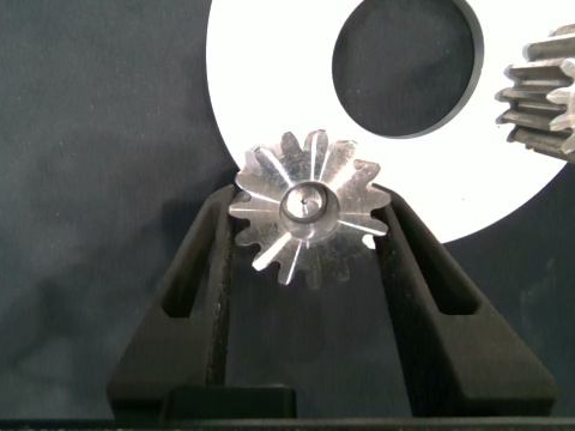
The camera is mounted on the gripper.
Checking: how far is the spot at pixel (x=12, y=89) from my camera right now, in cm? 14.6 cm
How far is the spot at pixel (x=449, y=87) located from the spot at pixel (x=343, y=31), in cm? 4.3 cm
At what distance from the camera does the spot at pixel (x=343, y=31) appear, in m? 0.137 m
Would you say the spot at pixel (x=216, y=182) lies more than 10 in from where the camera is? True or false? false
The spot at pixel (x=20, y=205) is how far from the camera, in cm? 16.1 cm
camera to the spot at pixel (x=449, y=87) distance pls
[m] 0.143 m
